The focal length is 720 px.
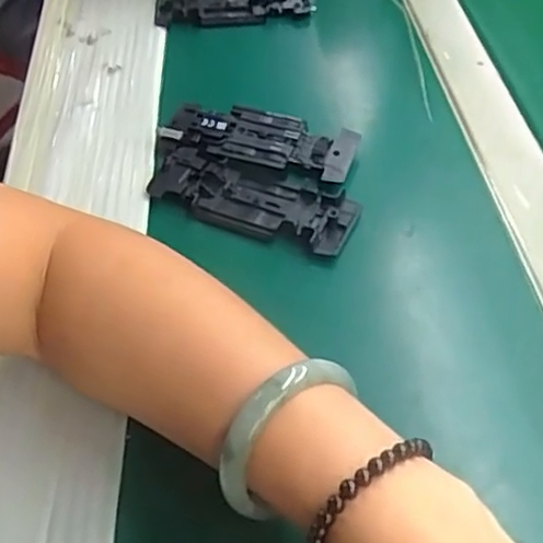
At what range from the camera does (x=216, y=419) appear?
0.915 feet

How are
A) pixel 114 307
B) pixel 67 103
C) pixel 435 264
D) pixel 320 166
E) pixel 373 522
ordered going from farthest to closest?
pixel 435 264 → pixel 67 103 → pixel 320 166 → pixel 114 307 → pixel 373 522

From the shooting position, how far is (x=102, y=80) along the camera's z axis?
522mm

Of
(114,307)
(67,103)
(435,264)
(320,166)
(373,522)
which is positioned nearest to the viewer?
(373,522)

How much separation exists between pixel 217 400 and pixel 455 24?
405mm

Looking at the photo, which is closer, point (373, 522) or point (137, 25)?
point (373, 522)

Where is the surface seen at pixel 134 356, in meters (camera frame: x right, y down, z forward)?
(-0.056, 0.034, 0.299)

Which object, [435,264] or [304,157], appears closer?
[304,157]

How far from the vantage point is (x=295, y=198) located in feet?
1.405

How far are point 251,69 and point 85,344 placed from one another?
331mm

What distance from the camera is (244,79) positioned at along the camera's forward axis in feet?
1.884

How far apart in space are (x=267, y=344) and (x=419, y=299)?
0.973 ft

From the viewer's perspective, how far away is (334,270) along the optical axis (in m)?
0.621

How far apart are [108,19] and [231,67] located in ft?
0.354

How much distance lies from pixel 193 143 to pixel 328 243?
119 millimetres

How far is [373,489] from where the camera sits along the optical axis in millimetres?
239

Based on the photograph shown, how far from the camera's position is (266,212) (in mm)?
424

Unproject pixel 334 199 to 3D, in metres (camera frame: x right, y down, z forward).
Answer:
(0.037, -0.042, 0.423)

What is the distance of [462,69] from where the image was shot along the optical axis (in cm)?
50.6

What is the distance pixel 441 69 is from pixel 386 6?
0.107m

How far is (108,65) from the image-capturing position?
52.7cm

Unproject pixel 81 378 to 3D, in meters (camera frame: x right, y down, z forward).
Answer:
(-0.084, 0.047, 0.322)
